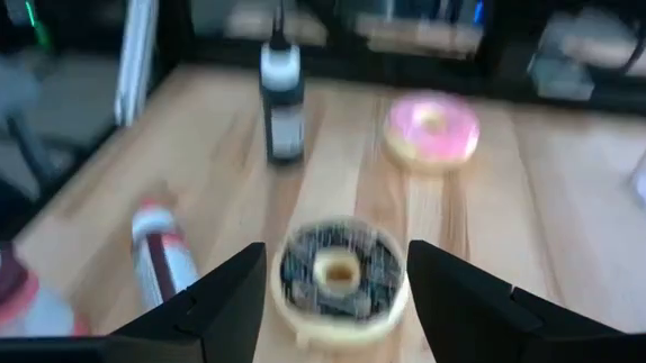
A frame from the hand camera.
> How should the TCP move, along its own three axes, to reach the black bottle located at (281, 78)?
left by 1.2 in, up by 1.8 in, forward by 6.7 in
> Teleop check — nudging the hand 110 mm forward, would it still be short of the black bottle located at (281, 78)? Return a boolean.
true
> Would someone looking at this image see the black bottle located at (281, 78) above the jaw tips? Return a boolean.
true
